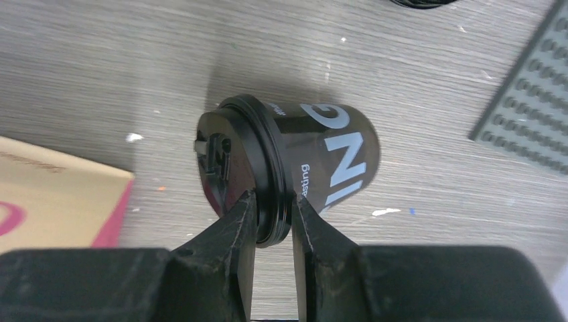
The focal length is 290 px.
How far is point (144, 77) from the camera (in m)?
0.201
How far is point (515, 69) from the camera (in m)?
0.241
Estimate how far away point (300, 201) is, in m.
0.128
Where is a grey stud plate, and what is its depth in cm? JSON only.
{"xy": [521, 127], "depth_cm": 25.9}
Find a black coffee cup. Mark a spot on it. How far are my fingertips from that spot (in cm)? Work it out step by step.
Where the fingertips would meet: pixel (274, 200), depth ≈ 14.9 cm
Black coffee cup: pixel (287, 149), depth ≈ 14.0 cm
Ahead = object depth - fingertip depth = 14.0 - 14.9 = -0.9 cm
Right of the fingertips ≈ 0.6 cm
Down from the fingertips ≈ -2.5 cm
Straight-line distance = √(ahead² + right² + down²) = √((-0.9)² + 0.6² + (-2.5)²) = 2.7 cm
